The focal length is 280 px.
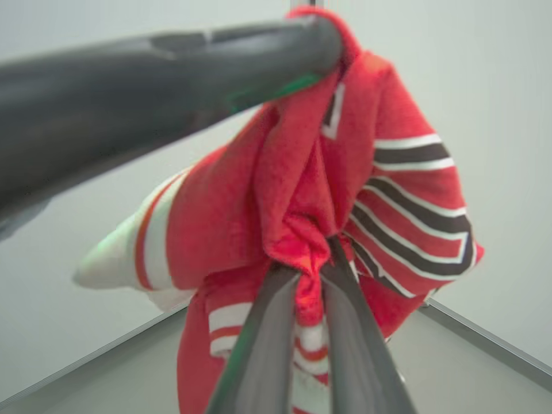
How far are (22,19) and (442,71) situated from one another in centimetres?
64.2

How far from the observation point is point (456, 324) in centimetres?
61.1

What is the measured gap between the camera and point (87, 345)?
0.566 m

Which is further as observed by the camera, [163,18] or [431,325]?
[431,325]

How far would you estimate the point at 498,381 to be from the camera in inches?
22.00

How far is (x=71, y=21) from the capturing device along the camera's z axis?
0.413 meters

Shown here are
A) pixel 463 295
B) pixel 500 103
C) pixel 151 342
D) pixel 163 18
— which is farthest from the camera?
pixel 151 342

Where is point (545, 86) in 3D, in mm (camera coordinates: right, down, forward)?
(400, -180, 374)

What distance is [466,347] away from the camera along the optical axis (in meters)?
0.632

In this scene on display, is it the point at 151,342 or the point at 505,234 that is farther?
the point at 151,342

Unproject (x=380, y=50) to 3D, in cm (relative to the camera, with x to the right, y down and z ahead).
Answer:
(20.8, -31.1, 53.9)

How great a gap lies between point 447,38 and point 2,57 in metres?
0.666

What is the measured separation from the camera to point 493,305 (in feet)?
1.752

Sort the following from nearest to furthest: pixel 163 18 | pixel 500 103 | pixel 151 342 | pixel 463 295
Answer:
1. pixel 500 103
2. pixel 163 18
3. pixel 463 295
4. pixel 151 342

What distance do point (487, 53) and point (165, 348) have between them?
2.795ft

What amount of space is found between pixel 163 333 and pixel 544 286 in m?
0.796

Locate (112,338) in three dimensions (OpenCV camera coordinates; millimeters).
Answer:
(-332, 268, 595)

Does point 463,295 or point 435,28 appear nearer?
point 435,28

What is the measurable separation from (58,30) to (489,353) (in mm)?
1027

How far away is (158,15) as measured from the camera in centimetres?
46.7

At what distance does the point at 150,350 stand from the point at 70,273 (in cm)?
27.5

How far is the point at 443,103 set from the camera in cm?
49.0

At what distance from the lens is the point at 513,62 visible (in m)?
0.394
